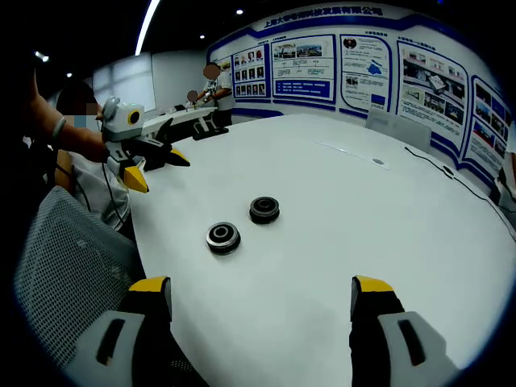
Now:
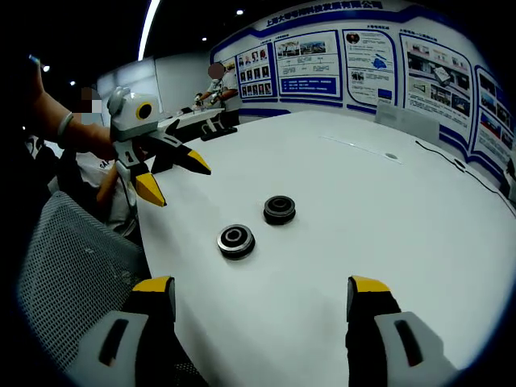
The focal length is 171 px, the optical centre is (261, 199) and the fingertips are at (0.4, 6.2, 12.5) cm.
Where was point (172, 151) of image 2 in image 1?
[157, 152]
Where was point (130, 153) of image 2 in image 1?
[120, 151]
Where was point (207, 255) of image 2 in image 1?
[195, 249]
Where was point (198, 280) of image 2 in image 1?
[187, 274]
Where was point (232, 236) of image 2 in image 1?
[219, 233]
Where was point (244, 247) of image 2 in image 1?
[230, 243]
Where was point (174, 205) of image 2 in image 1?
[164, 201]
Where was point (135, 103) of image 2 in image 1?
[127, 110]
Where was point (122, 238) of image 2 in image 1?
[116, 232]
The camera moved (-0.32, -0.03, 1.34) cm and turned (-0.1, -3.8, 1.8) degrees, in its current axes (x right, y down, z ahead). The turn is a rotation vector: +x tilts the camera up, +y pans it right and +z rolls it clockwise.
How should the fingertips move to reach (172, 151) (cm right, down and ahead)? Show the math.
In image 1: (157, 152)
Lens distortion: too large to triangulate
Depth ≈ 21.8 cm
Right of the camera ≈ -13.0 cm
Down from the camera ≈ -6.9 cm
From the fingertips = (right, down, depth) - fingertips = (-13.0, -6.9, 21.8) - (0.4, 6.2, 12.5) = (-13.4, -13.1, 9.3) cm
Between the fingers? no
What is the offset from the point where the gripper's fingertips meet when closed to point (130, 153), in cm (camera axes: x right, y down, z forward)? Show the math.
In image 1: (120, 151)
Lens distortion: too large to triangulate
Depth ≈ 17.5 cm
Right of the camera ≈ -17.7 cm
Down from the camera ≈ -6.2 cm
From the fingertips = (right, down, depth) - fingertips = (-17.7, -6.2, 17.5) - (0.4, 6.2, 12.5) = (-18.1, -12.4, 5.0) cm
Between the fingers? no
